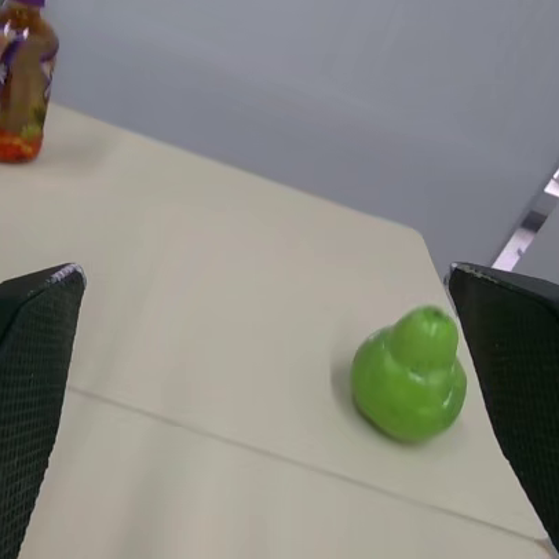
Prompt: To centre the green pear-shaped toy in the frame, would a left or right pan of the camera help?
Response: right

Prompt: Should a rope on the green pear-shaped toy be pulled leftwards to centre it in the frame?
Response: yes

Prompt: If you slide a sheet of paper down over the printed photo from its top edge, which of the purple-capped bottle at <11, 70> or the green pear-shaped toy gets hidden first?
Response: the purple-capped bottle

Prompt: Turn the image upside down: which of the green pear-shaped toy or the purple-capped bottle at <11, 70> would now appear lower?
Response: the purple-capped bottle

